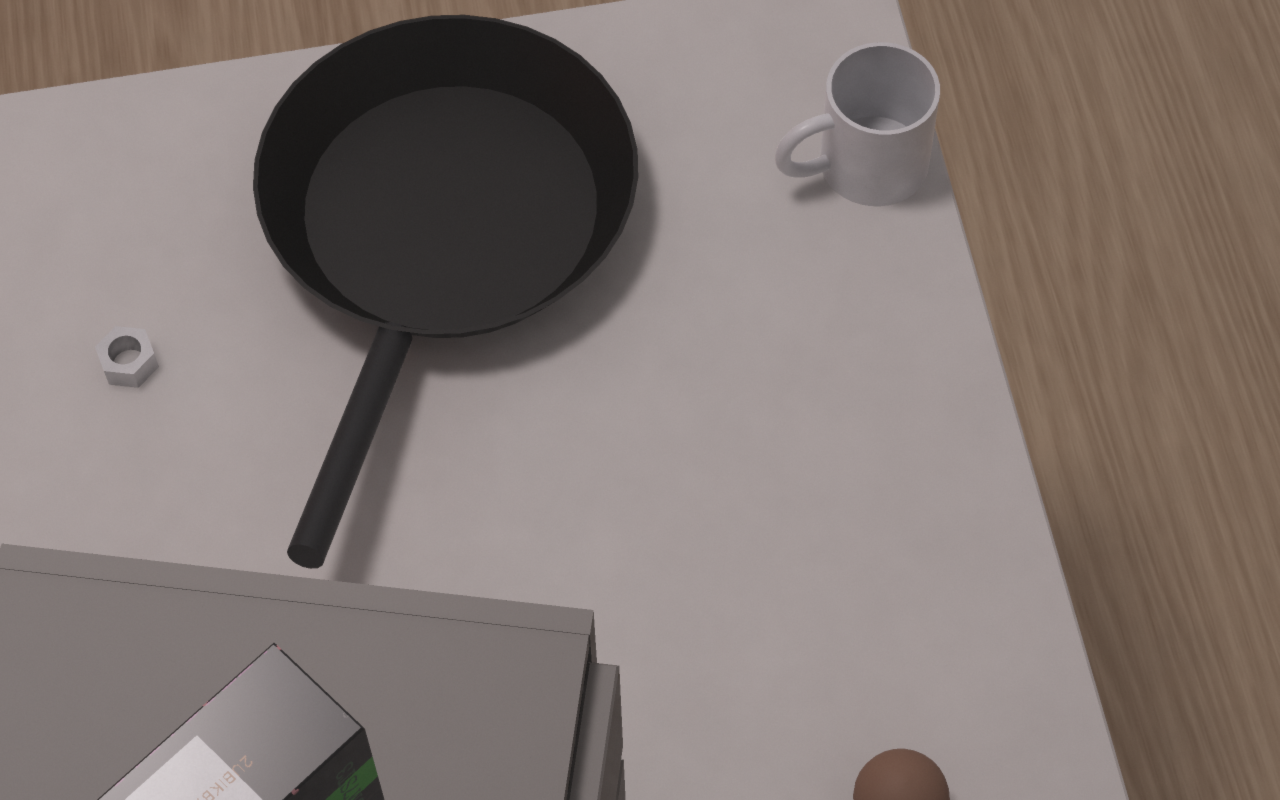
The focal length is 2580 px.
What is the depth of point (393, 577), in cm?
152.0
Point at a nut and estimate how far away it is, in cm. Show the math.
Position in the image: (121, 344)
Endpoints: (115, 326), (138, 387)
Size in pixels = √((138 - 115)² + (387 - 326)²) = 65 px
Actual size ≈ 4.1 cm
Depth = focal length · actual size / size in pixels = 2580 · 4.1 / 65 = 162.7 cm
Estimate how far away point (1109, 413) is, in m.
2.610
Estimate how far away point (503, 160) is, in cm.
165.9
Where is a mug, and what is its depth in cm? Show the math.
Position in the image: (876, 103)
Endpoints: (839, 194), (898, 44)
Size in pixels = √((898 - 839)² + (194 - 44)²) = 161 px
Actual size ≈ 10.1 cm
Depth = focal length · actual size / size in pixels = 2580 · 10.1 / 161 = 161.9 cm
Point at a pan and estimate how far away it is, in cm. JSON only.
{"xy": [437, 199], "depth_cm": 164.5}
